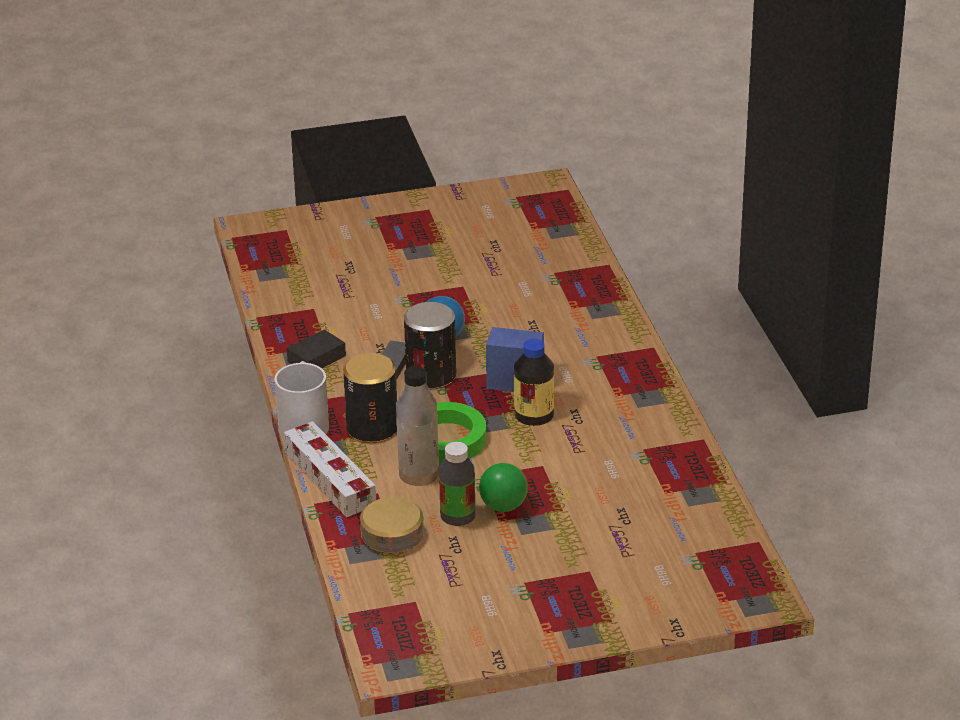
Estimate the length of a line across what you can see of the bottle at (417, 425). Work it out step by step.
Real size ≈ 5.5 cm
Edges: (397, 426), (437, 425)
Size in the image = √((437 − 397)² + (426 − 425)²) = 40 px
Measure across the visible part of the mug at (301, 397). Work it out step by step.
Real size ≈ 7.0 cm
Edges: (276, 400), (326, 396)
Size in the image = √((326 − 276)² + (400 − 396)²) = 50 px
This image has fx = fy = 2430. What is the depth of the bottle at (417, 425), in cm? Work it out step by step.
Depth = focal length × real size ÷ size in the image = 2430 × 5.5 ÷ 40 = 334.1 cm
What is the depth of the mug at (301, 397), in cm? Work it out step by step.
Depth = focal length × real size ÷ size in the image = 2430 × 7.0 ÷ 50 = 340.2 cm
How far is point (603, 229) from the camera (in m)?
5.278
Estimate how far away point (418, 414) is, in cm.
330.0
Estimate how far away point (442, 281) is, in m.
3.791
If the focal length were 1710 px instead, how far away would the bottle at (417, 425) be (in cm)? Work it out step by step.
Depth = focal length × real size ÷ size in the image = 1710 × 5.5 ÷ 40 = 235.1 cm
